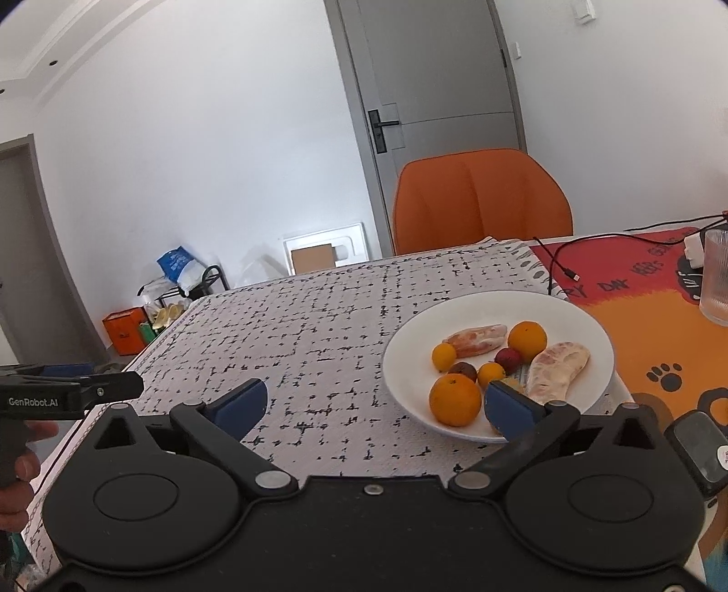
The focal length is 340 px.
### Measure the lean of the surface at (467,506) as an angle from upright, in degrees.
67

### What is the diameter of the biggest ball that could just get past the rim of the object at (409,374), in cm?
19.0

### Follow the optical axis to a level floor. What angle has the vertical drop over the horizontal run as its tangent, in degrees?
25

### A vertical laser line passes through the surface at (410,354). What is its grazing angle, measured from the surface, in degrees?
50

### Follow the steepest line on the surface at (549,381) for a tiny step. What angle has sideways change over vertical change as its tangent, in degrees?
82

